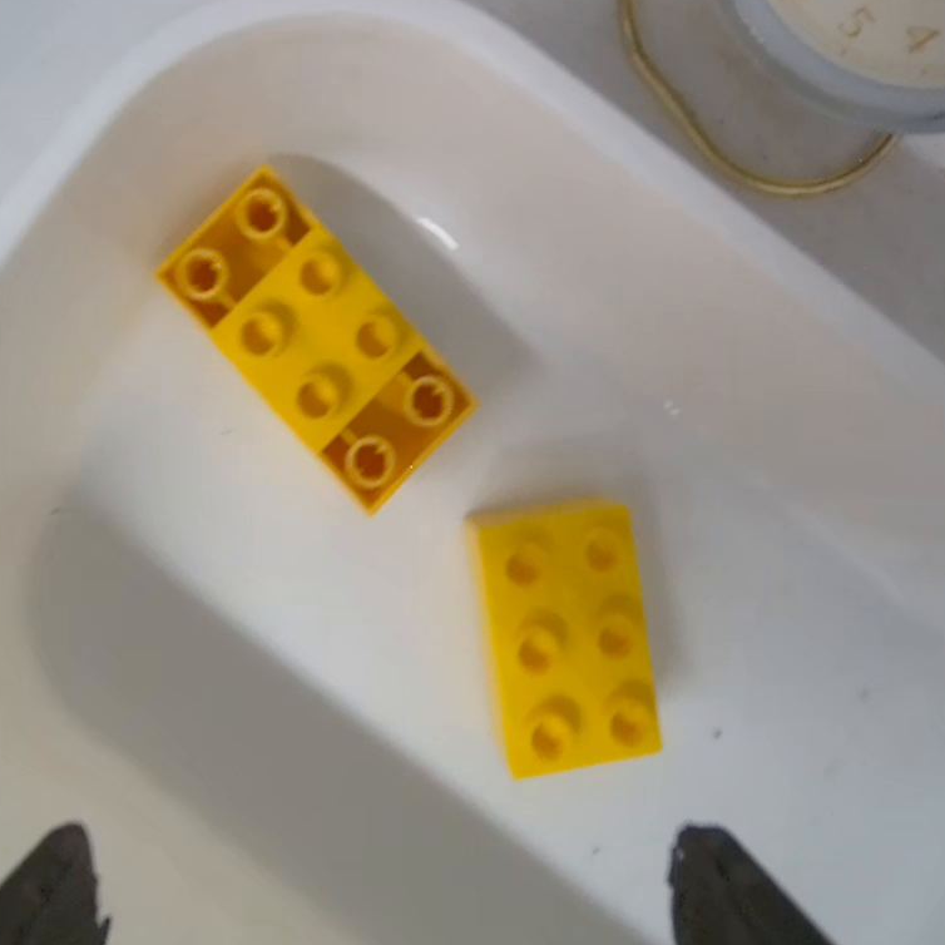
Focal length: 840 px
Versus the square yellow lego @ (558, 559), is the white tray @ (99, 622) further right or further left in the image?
left
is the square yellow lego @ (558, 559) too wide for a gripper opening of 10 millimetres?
yes
